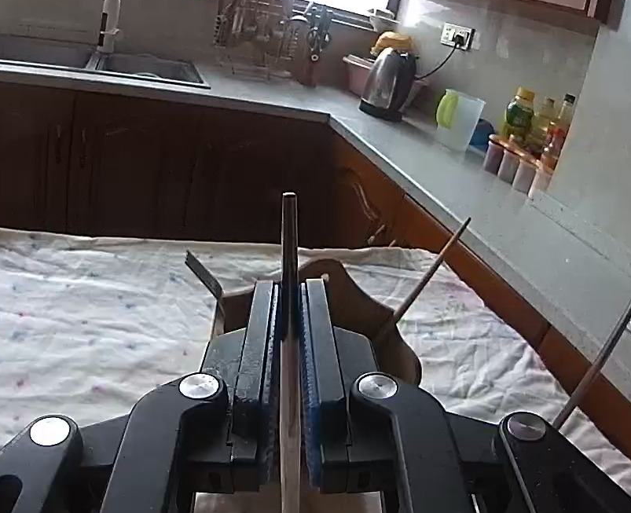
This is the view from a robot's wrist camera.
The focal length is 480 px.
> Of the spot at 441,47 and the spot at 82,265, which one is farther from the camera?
the spot at 441,47
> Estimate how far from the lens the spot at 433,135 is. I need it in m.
1.46 m
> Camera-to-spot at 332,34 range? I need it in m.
1.74 m
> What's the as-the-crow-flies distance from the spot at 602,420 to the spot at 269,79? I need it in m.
1.44 m
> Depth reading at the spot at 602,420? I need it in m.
0.56 m
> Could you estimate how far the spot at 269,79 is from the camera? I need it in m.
1.59 m
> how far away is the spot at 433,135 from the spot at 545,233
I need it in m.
0.65 m
